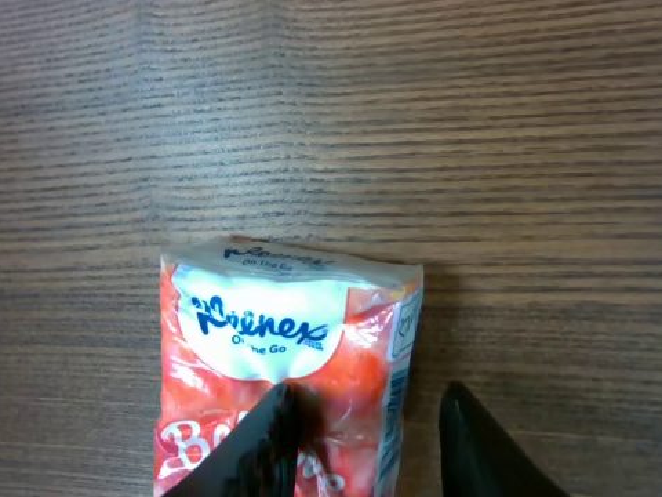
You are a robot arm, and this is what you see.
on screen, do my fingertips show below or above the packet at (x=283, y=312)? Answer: below
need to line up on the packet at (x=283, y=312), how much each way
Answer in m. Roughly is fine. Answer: 0.02 metres to the left; 0.02 metres up
